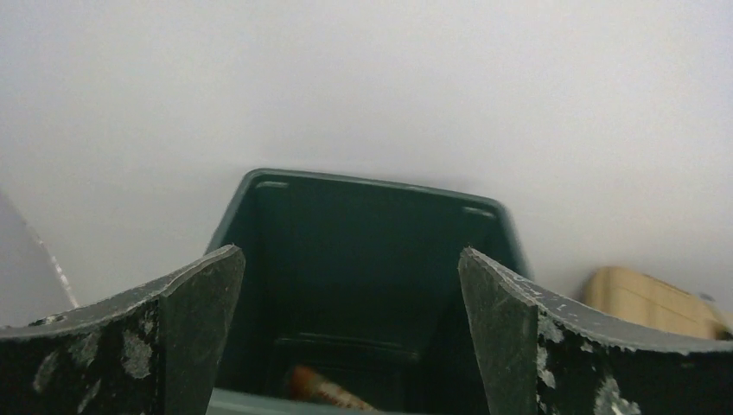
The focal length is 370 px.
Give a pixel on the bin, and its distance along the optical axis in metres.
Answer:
(372, 181), 0.449 metres

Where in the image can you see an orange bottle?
(324, 391)

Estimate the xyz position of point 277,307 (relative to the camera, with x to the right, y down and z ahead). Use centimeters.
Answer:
(-13.6, 15.2, 58.0)

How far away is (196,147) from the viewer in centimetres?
43.0

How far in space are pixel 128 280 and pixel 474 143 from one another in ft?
1.761

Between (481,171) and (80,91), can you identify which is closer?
(80,91)

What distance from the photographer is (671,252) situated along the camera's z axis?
599 millimetres

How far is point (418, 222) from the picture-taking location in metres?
0.477

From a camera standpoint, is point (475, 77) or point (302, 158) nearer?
point (475, 77)

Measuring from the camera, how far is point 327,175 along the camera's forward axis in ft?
1.486

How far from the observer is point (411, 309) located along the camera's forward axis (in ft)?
1.883

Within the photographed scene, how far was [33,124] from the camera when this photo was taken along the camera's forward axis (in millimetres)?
395

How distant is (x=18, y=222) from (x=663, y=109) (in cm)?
78.9

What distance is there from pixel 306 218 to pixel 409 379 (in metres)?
0.336

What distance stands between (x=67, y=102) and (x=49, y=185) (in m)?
0.124

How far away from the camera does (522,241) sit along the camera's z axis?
56.5 centimetres

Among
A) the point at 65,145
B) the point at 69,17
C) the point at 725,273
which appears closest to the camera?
the point at 69,17

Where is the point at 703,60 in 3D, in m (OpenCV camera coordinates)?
(0.360, -0.159, 0.394)

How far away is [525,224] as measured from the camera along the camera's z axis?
1.781ft
